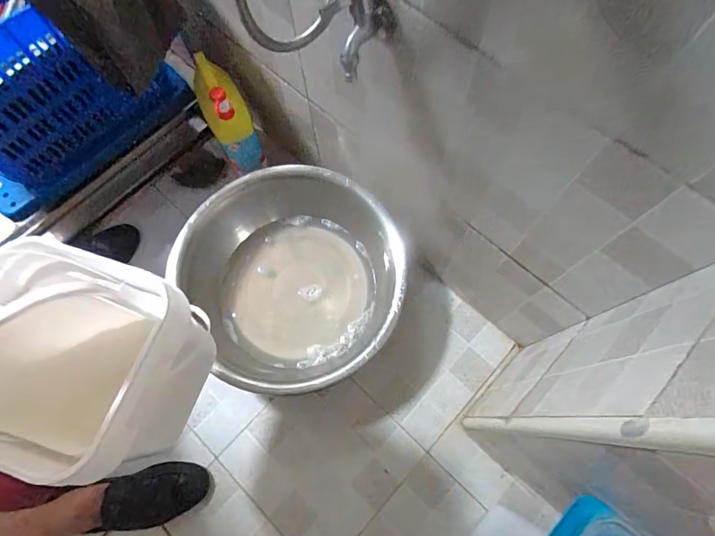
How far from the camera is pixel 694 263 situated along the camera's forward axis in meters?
0.414

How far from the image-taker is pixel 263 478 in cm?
83.4

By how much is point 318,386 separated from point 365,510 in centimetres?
27.7

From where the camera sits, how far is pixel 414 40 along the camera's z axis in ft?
1.630

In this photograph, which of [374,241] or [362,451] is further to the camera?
[374,241]

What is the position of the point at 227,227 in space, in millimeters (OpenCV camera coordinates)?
(-263, -83, 855)

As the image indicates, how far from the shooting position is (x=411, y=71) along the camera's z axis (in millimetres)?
558

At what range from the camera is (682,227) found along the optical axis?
0.396 m

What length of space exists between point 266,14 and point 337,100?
0.169 meters

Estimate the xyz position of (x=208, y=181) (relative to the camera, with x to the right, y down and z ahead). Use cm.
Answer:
(-36.9, -21.4, 104.0)

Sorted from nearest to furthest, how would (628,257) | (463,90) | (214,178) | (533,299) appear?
(628,257) → (463,90) → (533,299) → (214,178)

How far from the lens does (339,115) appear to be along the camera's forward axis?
2.405 feet

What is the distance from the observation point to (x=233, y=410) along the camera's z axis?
2.849ft

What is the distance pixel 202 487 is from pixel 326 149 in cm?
71.6

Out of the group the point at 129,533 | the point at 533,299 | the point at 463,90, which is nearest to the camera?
the point at 463,90

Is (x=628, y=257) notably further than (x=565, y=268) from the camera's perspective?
No

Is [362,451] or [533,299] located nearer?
[533,299]

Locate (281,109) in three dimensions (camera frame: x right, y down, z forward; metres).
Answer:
(-0.159, -0.333, 0.884)

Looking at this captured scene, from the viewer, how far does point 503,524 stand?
76.4cm

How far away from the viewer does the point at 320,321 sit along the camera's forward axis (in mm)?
907

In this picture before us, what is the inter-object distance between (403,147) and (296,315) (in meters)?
0.418

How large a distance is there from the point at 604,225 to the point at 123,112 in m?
0.909

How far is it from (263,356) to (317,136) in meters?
0.467
